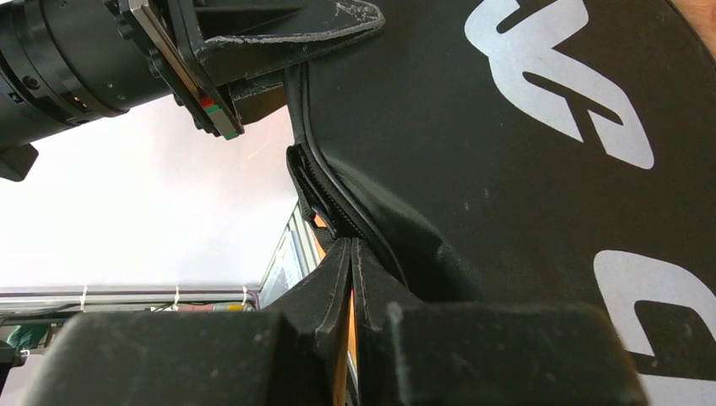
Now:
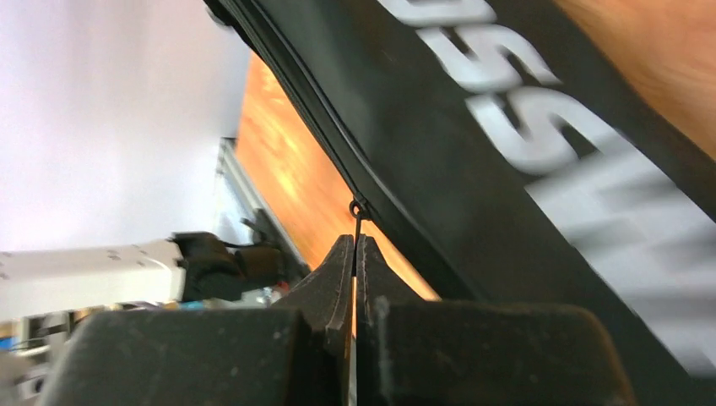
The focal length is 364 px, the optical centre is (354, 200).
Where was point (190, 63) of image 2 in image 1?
[286, 128]
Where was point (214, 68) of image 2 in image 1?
hidden
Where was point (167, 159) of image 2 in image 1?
[241, 209]
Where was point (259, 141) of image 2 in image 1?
hidden
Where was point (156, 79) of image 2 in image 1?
[249, 140]
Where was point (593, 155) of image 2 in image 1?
out of view
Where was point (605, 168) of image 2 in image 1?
out of view
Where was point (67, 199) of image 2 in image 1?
[140, 233]
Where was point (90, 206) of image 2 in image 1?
[160, 241]
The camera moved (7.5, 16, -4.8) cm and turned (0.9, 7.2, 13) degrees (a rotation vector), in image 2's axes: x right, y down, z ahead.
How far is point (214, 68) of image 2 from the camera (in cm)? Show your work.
Same point in image 1: hidden, so can't triangulate
Depth ≈ 62.7 cm
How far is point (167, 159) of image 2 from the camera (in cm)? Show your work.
Same point in image 1: (241, 209)
Lens distortion: small
With the camera's turn undone = (241, 209) rotated by (-0.9, -7.2, -13) degrees = (195, 247)
Shift in y = 247 − 159 = 88 px
Pixels from centre = 247 − 200 = 47 px
Depth = (focal length × move down − pixels from centre × move ahead) ÷ shift = (364 × 16 − 47 × (-4.8)) ÷ 88 = (5824 − (-225.6)) ÷ 88 = 6049.6 ÷ 88 = 68.7 cm
